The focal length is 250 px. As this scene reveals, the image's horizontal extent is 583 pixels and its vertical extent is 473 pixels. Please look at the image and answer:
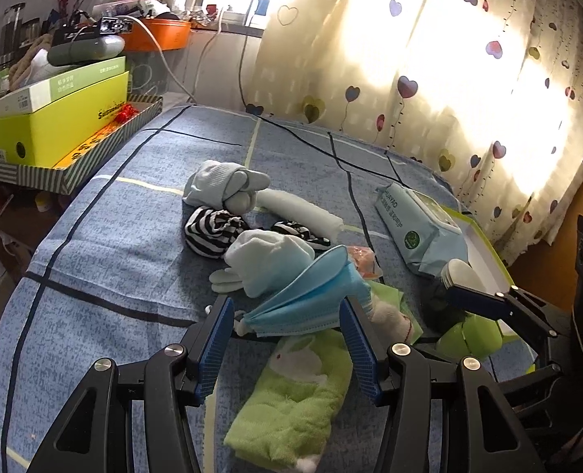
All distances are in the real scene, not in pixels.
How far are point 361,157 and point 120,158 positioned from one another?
0.48m

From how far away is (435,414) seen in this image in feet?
0.53

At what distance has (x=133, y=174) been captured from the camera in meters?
0.26

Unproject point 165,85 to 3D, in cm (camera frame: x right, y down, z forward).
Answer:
(-34.4, -42.1, 53.9)

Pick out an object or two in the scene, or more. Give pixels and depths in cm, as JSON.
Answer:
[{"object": "blue face mask", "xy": [307, 298], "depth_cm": 15.7}, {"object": "white sock", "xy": [270, 257], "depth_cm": 16.6}, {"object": "pale sock ball", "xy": [221, 184], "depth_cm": 23.4}, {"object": "blue checked bed", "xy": [123, 249], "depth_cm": 18.7}, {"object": "green rabbit towel", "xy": [294, 404], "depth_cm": 12.9}]

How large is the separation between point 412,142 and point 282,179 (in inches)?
19.74

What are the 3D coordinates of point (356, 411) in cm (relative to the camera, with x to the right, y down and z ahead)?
(5.1, 13.5, 15.5)

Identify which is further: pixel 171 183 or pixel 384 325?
pixel 171 183

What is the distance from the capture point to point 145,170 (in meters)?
0.27

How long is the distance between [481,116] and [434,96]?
0.657 feet

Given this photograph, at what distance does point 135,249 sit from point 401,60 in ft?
2.41

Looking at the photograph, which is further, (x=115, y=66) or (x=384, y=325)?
(x=115, y=66)

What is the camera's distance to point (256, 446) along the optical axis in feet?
0.33

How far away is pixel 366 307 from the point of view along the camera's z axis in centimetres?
15.5

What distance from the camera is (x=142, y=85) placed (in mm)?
444

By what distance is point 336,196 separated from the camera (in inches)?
14.71

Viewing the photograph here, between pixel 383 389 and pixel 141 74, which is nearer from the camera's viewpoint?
pixel 383 389

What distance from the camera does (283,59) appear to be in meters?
0.47
